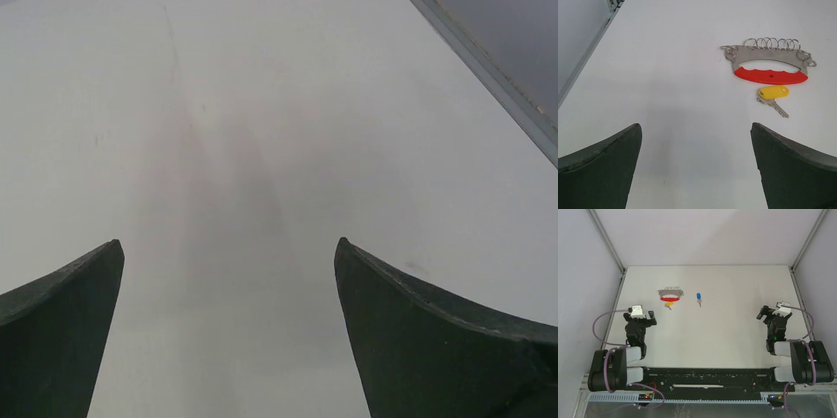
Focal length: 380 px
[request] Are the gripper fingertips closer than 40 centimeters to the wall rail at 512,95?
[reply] yes
